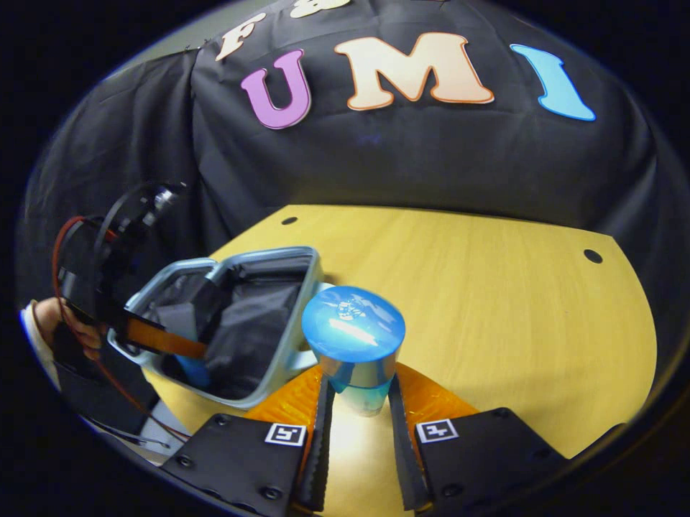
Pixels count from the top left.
Input: camera to the suitcase at (x=244, y=316) distance pls
I need it in m. Leave out the unit.
Output: 0.371
Input: Quick one: depth of the yellow wooden table at (x=510, y=309) (m)? Leave out the unit.
Output: 0.283
Input: Next: pixel (x=459, y=413) or pixel (x=256, y=370), which is closer to the camera?
Output: pixel (x=459, y=413)
Input: Would pixel (x=369, y=164) be more than 1 metre from the camera in this shot?
Output: nope
Input: Give me the depth of pixel (x=274, y=344). I need it in m. Leave out the unit.
Output: 0.315
Input: Can you tell how far pixel (x=264, y=156) is from the camera (m)? Leave out the unit.
Output: 0.713
Input: So how far is the yellow wooden table at (x=510, y=309) from the suitcase at (x=244, y=316) (m)? Leave out the unit.
Output: 0.451
Input: depth from camera for pixel (x=363, y=181)
I need it in m. Leave out the unit.
Output: 0.643
